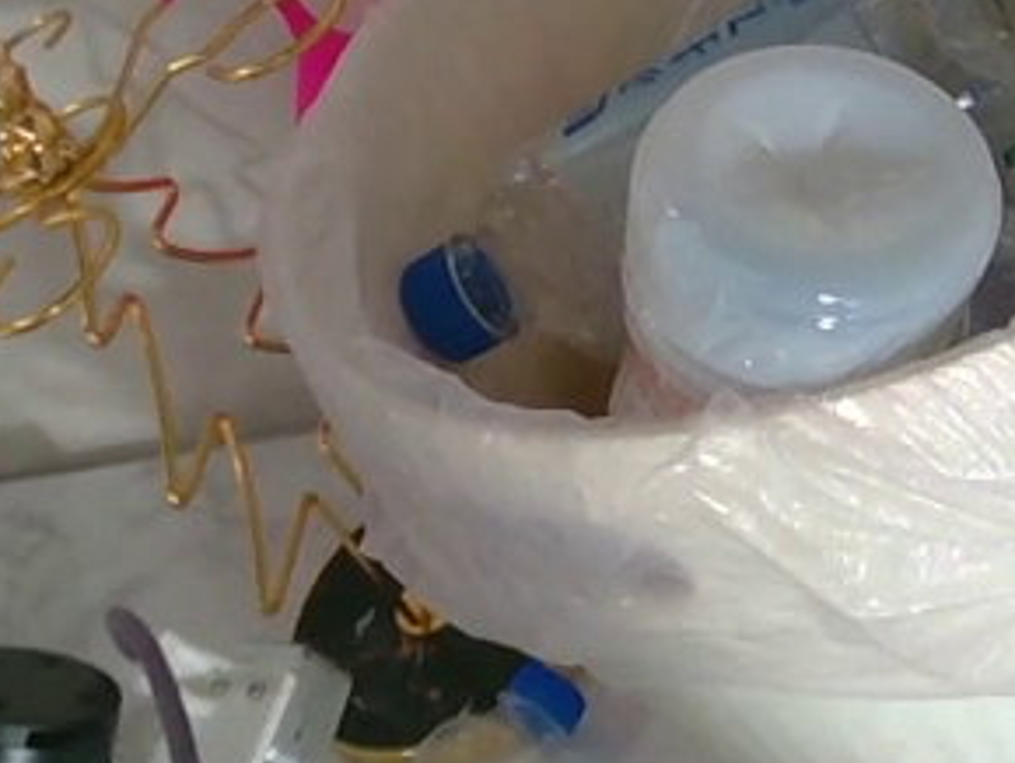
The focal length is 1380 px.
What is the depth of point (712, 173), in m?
0.214
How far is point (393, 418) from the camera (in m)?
0.268
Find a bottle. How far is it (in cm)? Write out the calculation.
Location: (813, 190)
Opposite edges: (633, 225), (992, 250)
Apparent span = sqrt((992 - 633)^2 + (250 - 225)^2) = 360 px
Real span: about 5.3 cm
Distance from the camera = focal length * real span / apparent span = 1380 * 5.3 / 360 = 20.3 cm
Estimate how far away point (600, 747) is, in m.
0.544
